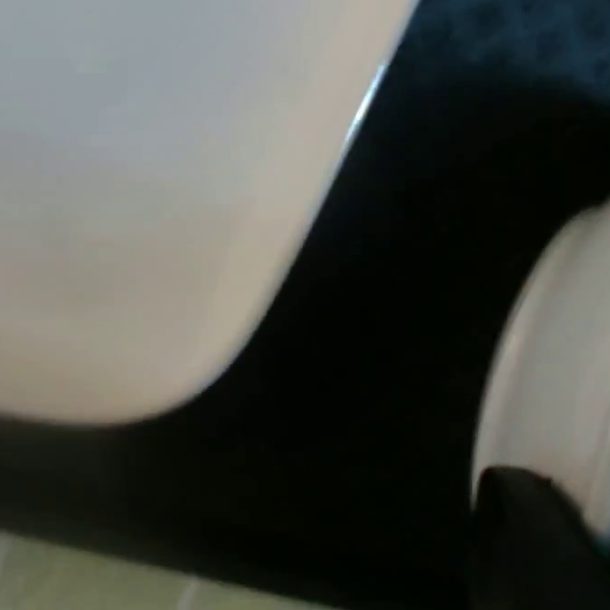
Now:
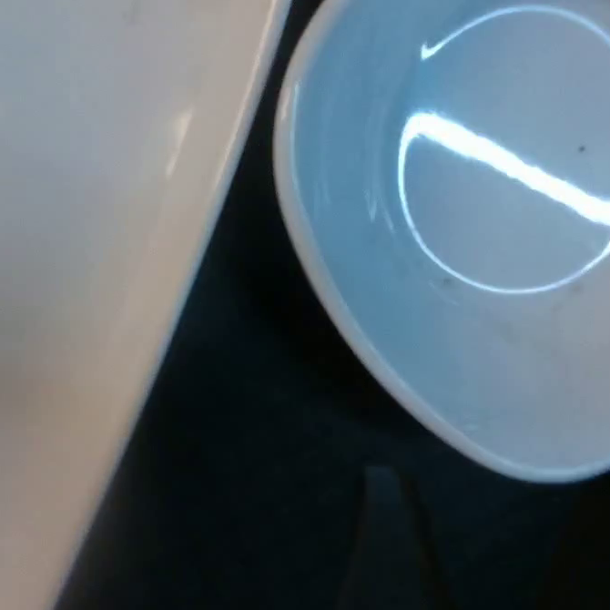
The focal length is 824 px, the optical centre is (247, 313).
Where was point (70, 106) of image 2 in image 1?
out of view
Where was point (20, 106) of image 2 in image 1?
out of view
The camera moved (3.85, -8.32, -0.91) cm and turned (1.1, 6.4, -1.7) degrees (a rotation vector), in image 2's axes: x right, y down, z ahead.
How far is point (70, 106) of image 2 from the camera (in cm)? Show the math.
Same point in image 1: out of view, so can't triangulate
Depth by eye ~ 17.1 cm
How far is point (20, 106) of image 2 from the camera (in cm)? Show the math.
Same point in image 1: out of view, so can't triangulate
Depth by eye ~ 17.0 cm
